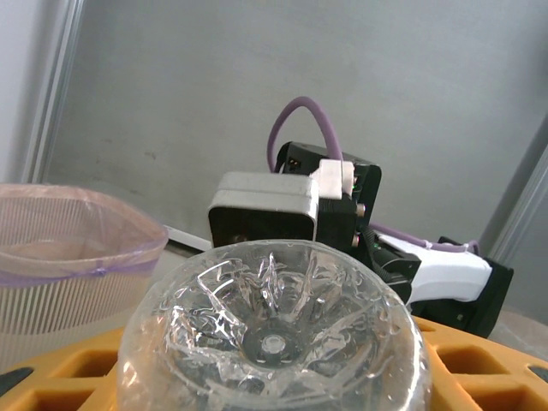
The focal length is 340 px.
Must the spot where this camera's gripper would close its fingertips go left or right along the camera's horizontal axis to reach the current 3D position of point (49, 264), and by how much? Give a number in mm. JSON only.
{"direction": "left", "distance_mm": 242}

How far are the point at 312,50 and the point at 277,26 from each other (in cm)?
8.9

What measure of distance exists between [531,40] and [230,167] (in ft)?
2.257

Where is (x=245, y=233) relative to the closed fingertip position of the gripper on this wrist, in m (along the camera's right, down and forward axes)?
(-0.012, -0.023, 0.048)

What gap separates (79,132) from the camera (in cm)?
79.0

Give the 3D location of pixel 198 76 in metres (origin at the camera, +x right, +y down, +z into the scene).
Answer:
(-0.161, -0.289, 0.751)

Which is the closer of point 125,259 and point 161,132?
point 125,259

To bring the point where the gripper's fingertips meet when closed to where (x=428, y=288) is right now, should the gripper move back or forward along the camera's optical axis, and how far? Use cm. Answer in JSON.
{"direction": "forward", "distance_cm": 25.3}

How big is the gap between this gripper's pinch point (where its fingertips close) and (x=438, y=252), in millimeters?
337

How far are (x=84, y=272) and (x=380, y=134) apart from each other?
0.636m

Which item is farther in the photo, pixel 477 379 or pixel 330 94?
pixel 330 94

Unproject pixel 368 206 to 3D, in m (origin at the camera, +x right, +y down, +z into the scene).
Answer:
(0.074, 0.001, 0.255)

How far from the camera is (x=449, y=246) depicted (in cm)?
40.3

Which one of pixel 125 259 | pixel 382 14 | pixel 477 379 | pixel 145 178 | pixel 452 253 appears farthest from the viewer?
pixel 145 178

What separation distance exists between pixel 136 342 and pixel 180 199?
77.2cm

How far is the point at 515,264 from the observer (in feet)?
2.492

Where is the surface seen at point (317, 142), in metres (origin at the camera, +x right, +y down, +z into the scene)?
(0.107, -0.143, 0.766)

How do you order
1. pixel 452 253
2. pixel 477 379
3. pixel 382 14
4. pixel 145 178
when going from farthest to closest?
pixel 145 178, pixel 382 14, pixel 452 253, pixel 477 379

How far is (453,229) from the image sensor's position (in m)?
0.788

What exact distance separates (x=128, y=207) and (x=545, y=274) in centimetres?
91.1

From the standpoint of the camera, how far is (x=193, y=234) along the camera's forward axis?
32.66 inches

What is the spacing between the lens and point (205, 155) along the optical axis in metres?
0.788

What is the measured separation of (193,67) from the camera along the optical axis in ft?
2.453

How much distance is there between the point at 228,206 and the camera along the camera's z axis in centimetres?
13.4

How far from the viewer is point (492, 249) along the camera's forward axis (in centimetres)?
77.5

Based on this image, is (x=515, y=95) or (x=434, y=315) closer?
(x=434, y=315)

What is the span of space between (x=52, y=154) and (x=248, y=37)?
0.533 meters
